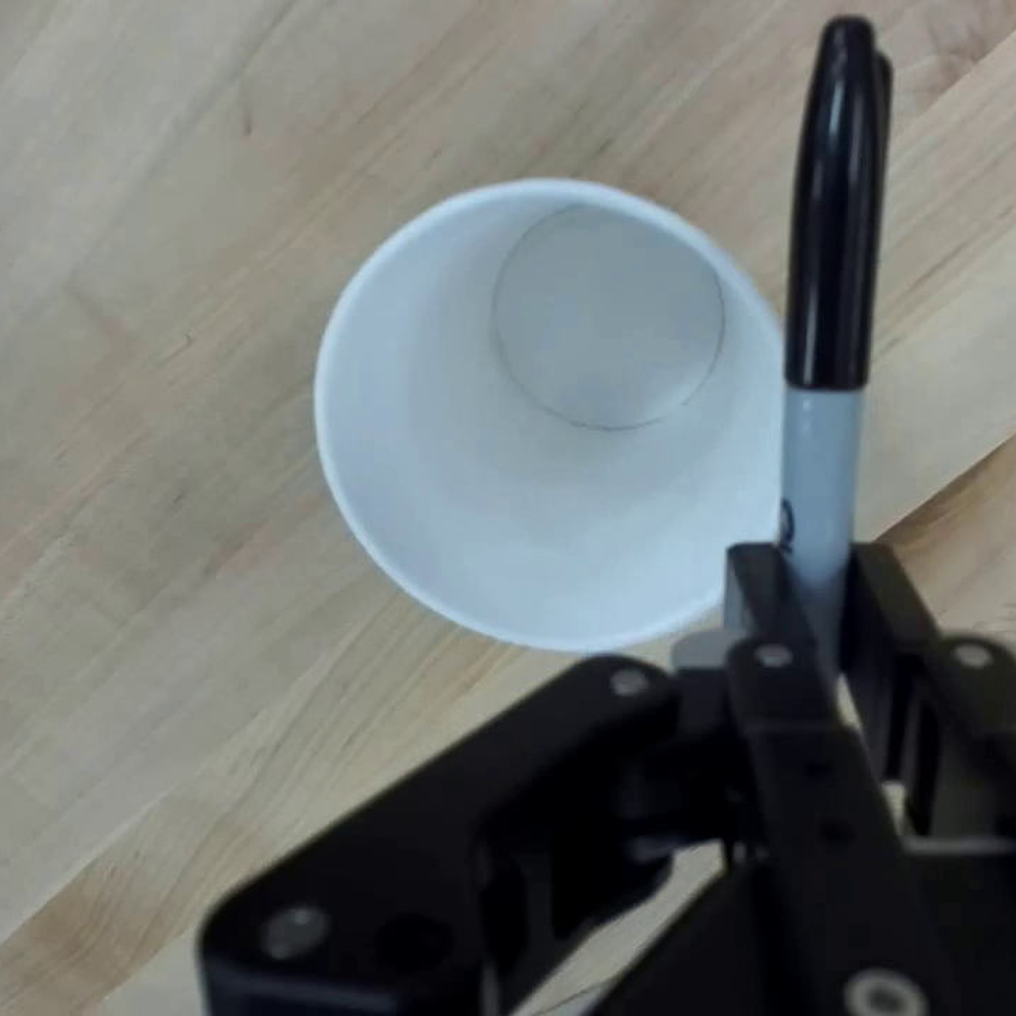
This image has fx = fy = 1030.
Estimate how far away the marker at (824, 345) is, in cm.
14.9
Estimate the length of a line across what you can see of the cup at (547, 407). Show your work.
Physical span ≈ 8.5 cm
Endpoints: (536, 647), (558, 180)
Span in the image = sqrt((558 - 536)^2 + (647 - 180)^2) = 468 px
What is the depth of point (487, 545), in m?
0.213
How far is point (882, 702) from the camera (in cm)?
14.3
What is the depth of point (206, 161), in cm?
27.8
